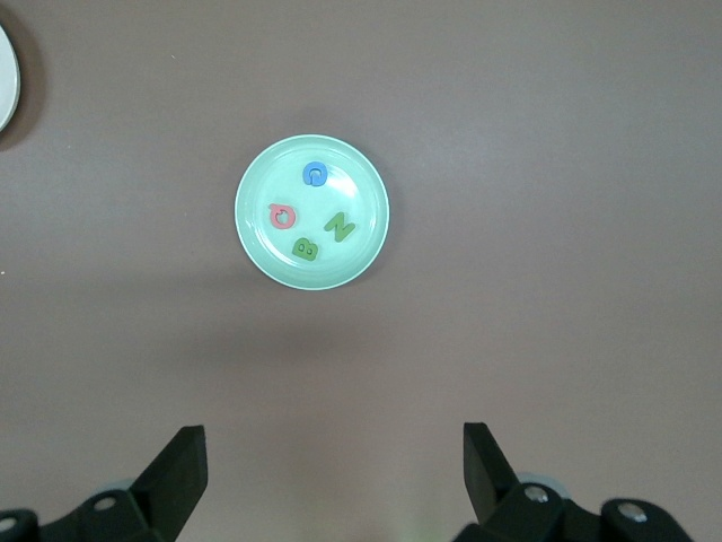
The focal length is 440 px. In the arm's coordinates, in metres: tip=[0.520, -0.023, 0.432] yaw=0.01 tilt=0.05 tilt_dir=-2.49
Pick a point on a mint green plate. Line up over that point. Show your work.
Mint green plate: pixel (311, 200)
Where the gripper would land: (364, 270)
Offset right in the picture ≈ -0.068 m
Offset up in the picture ≈ 0.096 m
Picture right, in the arm's axes = (cos(yaw), sin(yaw)) = (cos(0.01), sin(0.01)) = (1.000, 0.010)
Picture up, in the arm's axes = (-sin(yaw), cos(yaw)) = (-0.010, 1.000)
Move = offset right · picture right + offset up · picture up = -0.068 · (1.000, 0.010) + 0.096 · (-0.010, 1.000) = (-0.069, 0.095) m
Target = tip + move = (0.520, -0.023) + (-0.069, 0.095) = (0.451, 0.072) m
Distance to move = √((-0.069)² + 0.095²) = 0.117 m
Lined up before the move (within 0.02 m)? 0.117 ≥ 0.02, so no
